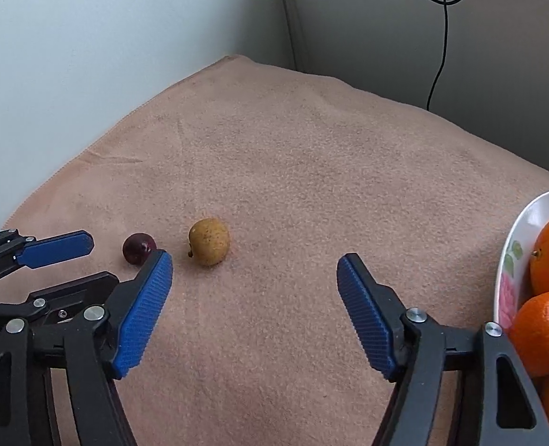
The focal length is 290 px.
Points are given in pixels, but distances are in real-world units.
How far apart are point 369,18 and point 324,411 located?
1.411 feet

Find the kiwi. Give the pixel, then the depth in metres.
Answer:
[209,240], 0.176 metres

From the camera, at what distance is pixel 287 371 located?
0.141m

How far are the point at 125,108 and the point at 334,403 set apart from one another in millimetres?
355

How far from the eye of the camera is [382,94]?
15.50 inches

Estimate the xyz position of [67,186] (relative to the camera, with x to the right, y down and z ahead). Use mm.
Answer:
(-227, -33, 259)

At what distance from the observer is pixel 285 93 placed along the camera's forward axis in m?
0.284

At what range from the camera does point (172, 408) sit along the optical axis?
0.434 feet

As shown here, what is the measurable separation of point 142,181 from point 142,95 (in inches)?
5.44

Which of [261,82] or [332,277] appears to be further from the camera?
[261,82]

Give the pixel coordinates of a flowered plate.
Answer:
(508,261)

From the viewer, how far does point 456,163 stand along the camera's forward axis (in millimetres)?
196

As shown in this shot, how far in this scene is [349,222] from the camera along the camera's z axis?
0.617ft

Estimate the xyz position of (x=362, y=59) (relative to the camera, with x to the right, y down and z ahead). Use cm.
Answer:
(13.9, -24.0, 37.3)

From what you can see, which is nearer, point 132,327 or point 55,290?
point 132,327

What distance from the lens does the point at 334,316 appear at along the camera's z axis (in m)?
0.155

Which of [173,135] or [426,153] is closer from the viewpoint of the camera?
[426,153]

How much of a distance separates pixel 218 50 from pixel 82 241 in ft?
1.047

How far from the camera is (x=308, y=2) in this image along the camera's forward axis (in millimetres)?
354
